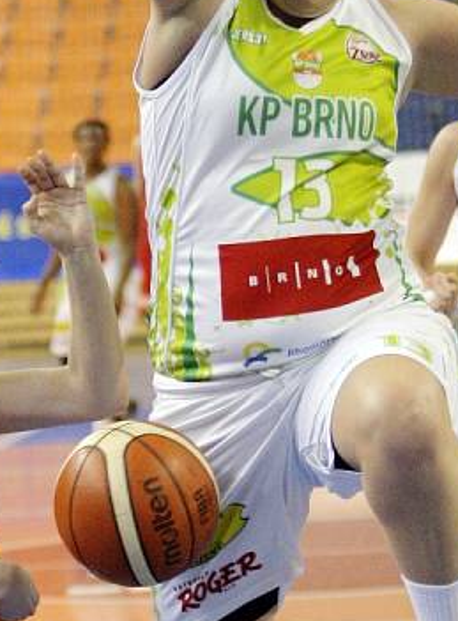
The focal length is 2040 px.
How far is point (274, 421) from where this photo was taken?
365 cm

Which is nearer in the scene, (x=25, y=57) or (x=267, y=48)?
(x=267, y=48)

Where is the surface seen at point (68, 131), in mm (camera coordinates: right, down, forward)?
(-1491, -1654, 18930)

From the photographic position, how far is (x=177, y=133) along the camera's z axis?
144 inches

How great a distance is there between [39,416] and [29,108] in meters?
16.0

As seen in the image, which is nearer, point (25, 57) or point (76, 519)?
point (76, 519)

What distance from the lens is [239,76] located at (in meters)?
3.58

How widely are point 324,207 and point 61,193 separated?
0.48 metres

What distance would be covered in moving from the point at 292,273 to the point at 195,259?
194 millimetres

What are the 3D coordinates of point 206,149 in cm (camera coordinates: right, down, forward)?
(-4, -29, 363)

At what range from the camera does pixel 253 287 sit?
3622 mm

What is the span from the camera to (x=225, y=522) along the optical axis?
3.73 meters

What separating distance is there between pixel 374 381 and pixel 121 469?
487mm

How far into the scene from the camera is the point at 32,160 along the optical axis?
3413 millimetres

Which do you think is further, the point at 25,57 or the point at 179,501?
the point at 25,57

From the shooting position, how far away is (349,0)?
372 cm

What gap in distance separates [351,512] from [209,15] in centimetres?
691

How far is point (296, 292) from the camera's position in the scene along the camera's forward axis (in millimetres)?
3604

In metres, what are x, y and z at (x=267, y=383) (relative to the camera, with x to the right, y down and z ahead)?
(0.07, 0.13, 3.64)

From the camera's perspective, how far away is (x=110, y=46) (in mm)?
19723

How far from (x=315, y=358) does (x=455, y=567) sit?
0.45 meters
